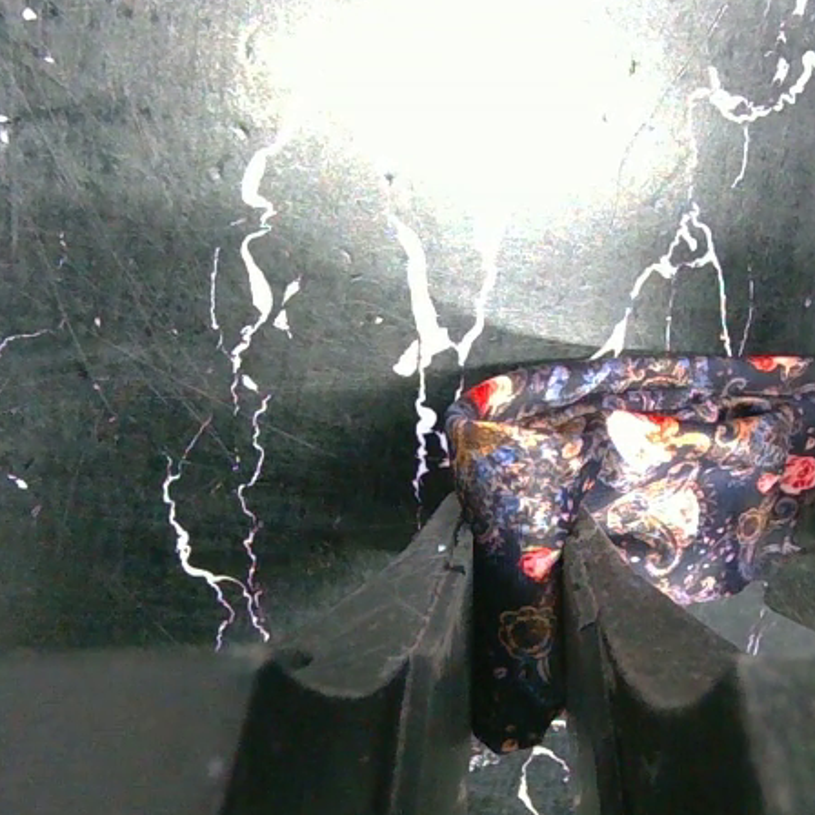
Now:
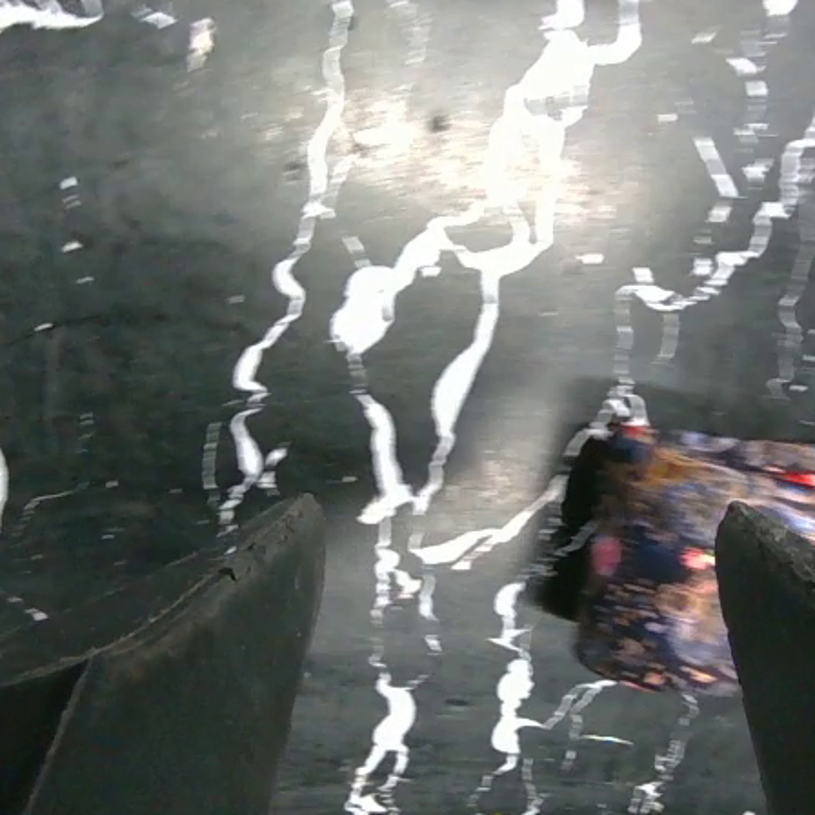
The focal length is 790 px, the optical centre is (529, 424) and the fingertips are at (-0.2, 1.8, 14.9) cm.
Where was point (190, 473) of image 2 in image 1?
[189, 310]
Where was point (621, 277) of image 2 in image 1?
[691, 78]
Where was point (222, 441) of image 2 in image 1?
[225, 270]
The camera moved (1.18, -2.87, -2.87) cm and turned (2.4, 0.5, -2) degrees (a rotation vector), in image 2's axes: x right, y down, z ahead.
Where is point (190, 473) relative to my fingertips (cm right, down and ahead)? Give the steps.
Same point in image 1: (189, 310)
Lens distortion: small
Without the rotation = (189, 310) rotated by (-2.4, -0.5, 2) degrees = (186, 331)
Disparity in y = 331 - 473 = -142 px
Pixels from centre = 331 - 424 = -93 px
Depth = (focal length · move down - pixels from centre · move ahead) / disparity = (790 · (-2.87) - (-93) · (-2.87)) / (-142) = (-2267.3 - 266.91) / (-142) = -2534.21 / (-142) = 17.8 cm
Right of the camera = (x - centre x) · depth / focal length = (190 - 529) · 17.8 / 790 = -7.6 cm
Down from the camera = (y - centre y) · depth / focal length = (473 - 424) · 17.8 / 790 = 1.1 cm
From the fingertips = (right, down, depth) - fingertips = (-7.6, 1.1, 17.8) - (-0.2, 1.8, 14.9) = (-7.4, -0.7, 2.9) cm
Between the fingers? no
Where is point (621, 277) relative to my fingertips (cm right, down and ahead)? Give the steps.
Same point in image 1: (691, 78)
Lens distortion: small
Without the rotation = (691, 78) rotated by (-2.4, -0.5, 2) degrees = (692, 123)
Disparity in y = 123 - 277 = -154 px
Pixels from centre = 123 - 424 = -301 px
Depth = (focal length · move down - pixels from centre · move ahead) / disparity = (790 · (-2.87) - (-301) · (-2.87)) / (-154) = (-2267.3 - 863.87) / (-154) = -3131.17 / (-154) = 20.3 cm
Right of the camera = (x - centre x) · depth / focal length = (621 - 529) · 20.3 / 790 = 2.4 cm
Down from the camera = (y - centre y) · depth / focal length = (277 - 424) · 20.3 / 790 = -3.8 cm
From the fingertips = (right, down, depth) - fingertips = (2.4, -3.8, 20.3) - (-0.2, 1.8, 14.9) = (2.6, -5.6, 5.4) cm
Between the fingers? no
